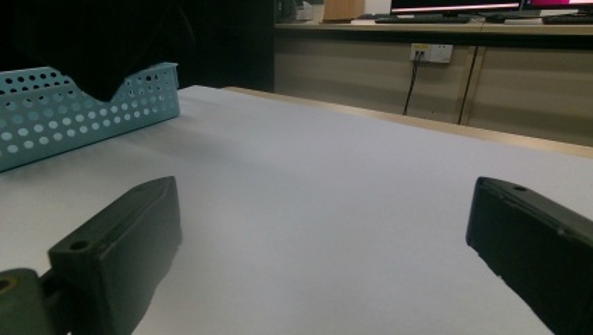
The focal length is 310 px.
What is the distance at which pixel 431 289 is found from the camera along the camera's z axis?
19.3cm

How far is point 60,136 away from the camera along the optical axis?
1.236 ft

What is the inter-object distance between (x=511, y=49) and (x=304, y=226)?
1.376m

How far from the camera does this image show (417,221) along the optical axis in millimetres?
253

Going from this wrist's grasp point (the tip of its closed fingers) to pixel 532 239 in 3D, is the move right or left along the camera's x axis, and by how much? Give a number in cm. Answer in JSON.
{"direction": "right", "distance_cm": 4.6}

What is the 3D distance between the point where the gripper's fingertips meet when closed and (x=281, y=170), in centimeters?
22.6

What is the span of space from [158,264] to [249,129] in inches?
15.13

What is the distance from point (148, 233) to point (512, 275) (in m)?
0.091

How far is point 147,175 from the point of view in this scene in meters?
0.335

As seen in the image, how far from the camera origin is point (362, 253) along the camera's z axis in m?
0.223

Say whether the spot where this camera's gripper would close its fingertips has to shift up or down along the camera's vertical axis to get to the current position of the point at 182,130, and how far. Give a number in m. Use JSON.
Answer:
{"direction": "up", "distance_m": 0.061}

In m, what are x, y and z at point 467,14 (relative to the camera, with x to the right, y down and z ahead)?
(0.837, -0.744, 1.470)

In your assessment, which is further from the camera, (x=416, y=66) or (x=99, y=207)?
(x=416, y=66)

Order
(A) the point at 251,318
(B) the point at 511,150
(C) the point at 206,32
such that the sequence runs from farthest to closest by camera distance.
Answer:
(C) the point at 206,32 > (B) the point at 511,150 > (A) the point at 251,318

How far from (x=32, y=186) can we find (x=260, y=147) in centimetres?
24.7

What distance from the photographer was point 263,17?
1351 mm

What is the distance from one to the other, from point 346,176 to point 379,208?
6.2cm

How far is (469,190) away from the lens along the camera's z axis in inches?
11.47

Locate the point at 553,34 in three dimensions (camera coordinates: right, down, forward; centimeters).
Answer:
(92.5, -47.9, 108.7)

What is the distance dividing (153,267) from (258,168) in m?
0.268

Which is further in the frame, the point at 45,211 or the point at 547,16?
the point at 547,16

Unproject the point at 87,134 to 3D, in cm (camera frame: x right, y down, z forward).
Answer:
(-27.8, -4.3, 40.2)

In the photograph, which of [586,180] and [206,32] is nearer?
[586,180]

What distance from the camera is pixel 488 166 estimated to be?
1.091 feet

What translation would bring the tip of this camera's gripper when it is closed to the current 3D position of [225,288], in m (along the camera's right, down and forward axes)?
(-0.055, 0.073, 0.086)

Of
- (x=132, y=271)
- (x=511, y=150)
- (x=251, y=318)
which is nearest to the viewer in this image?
(x=132, y=271)

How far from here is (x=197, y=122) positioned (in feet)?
1.598
